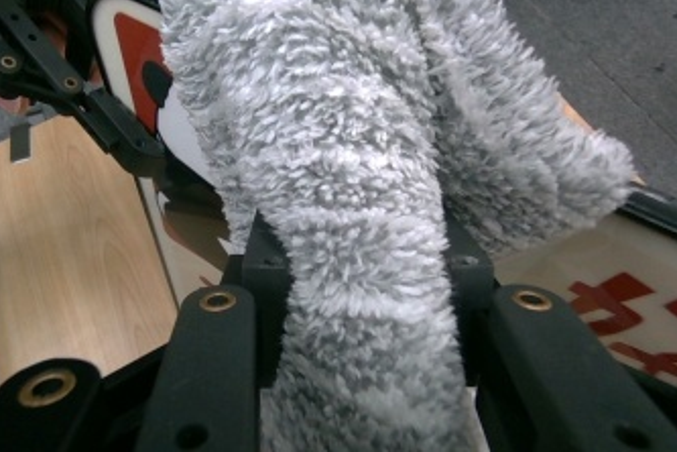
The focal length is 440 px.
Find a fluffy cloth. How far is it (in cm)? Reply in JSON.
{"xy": [368, 96], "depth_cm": 7.8}
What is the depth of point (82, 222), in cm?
43.4
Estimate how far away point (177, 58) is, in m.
0.085
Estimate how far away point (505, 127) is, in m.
0.081
